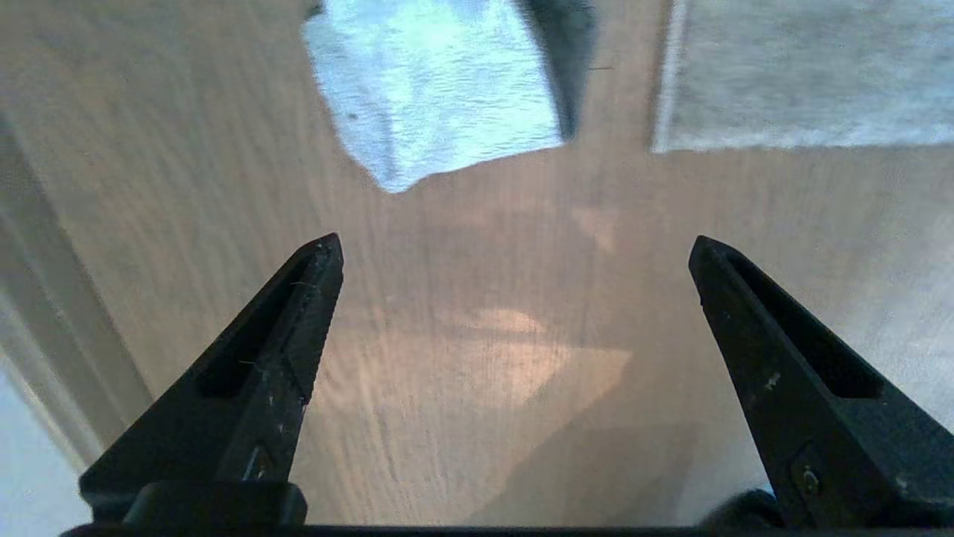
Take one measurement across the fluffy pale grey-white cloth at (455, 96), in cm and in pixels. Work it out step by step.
Actual span ≈ 15.1 cm
Edges: (323, 96), (580, 96)
Span in the image = 580 − 323 = 257 px
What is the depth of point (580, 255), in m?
0.361
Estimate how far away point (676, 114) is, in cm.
30.4
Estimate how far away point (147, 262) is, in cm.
33.6
